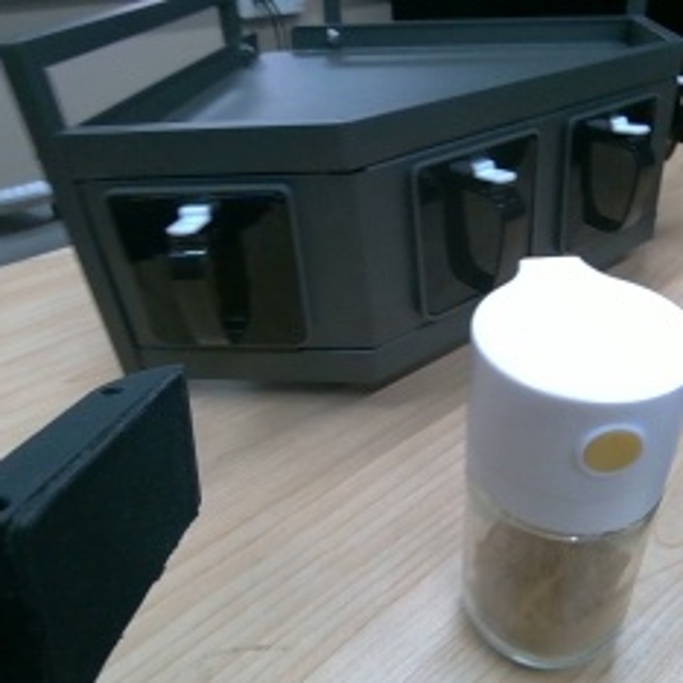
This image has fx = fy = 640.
Prompt: How far should the dark grey corner rack at (383, 132) move left/right, up/down and forward/back, in the camera's frame, to reach where the spouted cap at (573, 468) is? I need it in cm. No need to be exact.
Response: 6 cm to the right / 13 cm down / 11 cm back

Prompt: Does the spouted cap at (573, 468) exceed the width that fits between gripper fingers opened to 2 cm? Yes or no?
Response: yes

